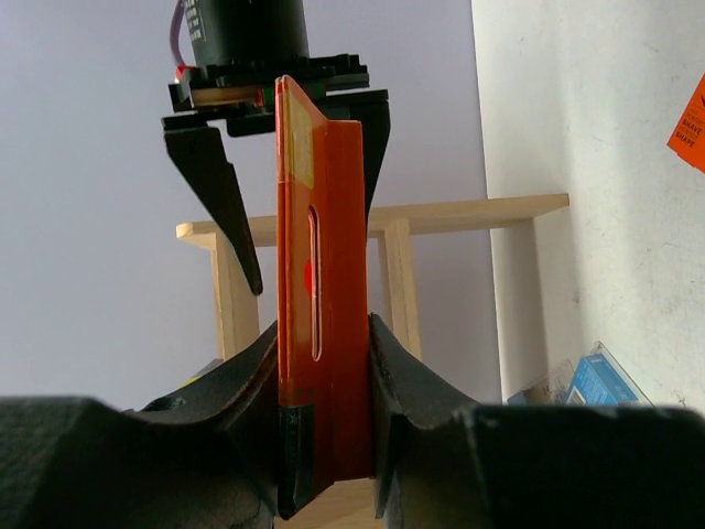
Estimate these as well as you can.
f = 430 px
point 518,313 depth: 695 mm
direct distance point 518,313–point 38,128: 861 mm
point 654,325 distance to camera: 402 mm
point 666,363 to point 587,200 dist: 191 mm
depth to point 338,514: 559 mm
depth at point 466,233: 776 mm
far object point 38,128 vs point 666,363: Point 38,128
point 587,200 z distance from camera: 487 mm
